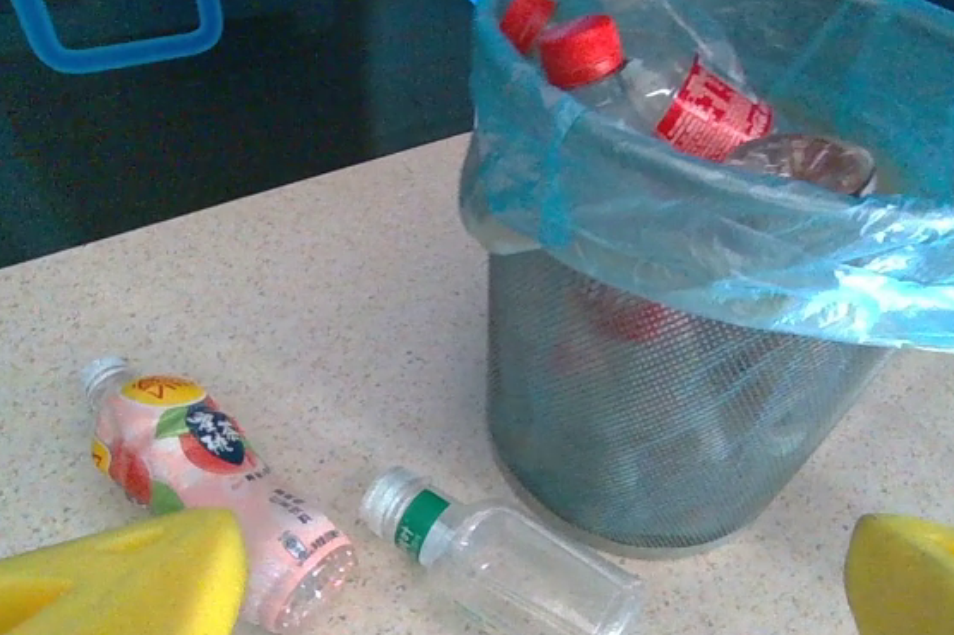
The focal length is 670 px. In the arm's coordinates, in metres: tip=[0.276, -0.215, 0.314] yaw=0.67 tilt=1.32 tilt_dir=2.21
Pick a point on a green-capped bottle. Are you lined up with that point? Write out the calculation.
Green-capped bottle: pixel (500, 570)
Where the gripper would land if it went straight down: below the picture
Offset right in the picture ≈ 0.011 m
Offset up in the picture ≈ 0.120 m
Picture right, in the arm's axes = (cos(yaw), sin(yaw)) = (cos(0.67), sin(0.67)) = (0.784, 0.621)
Picture up, in the arm's axes = (-sin(yaw), cos(yaw)) = (-0.621, 0.784)
Move = offset right · picture right + offset up · picture up = 0.011 · (0.784, 0.621) + 0.120 · (-0.621, 0.784) = (-0.066, 0.101) m
Goal = tip + move = (0.276, -0.215) + (-0.066, 0.101) = (0.210, -0.114) m
Length of the move = √((-0.066)² + 0.101²) = 0.121 m
Lined up (within 0.02 m)? 0.121 ≥ 0.02, so no
